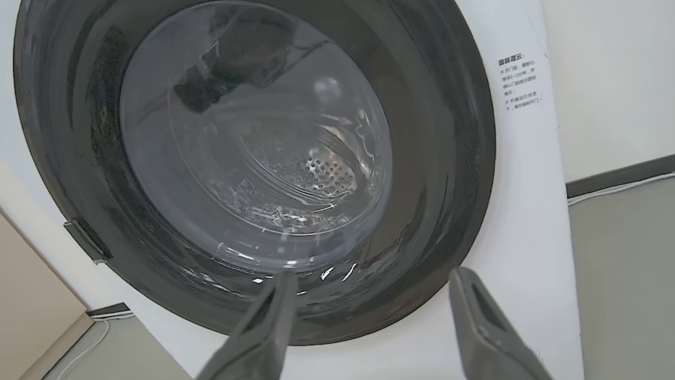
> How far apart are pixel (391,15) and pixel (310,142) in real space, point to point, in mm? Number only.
180
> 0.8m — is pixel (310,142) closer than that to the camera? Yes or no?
Yes.
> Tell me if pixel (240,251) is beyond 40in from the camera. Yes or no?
No.
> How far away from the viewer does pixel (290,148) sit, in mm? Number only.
448
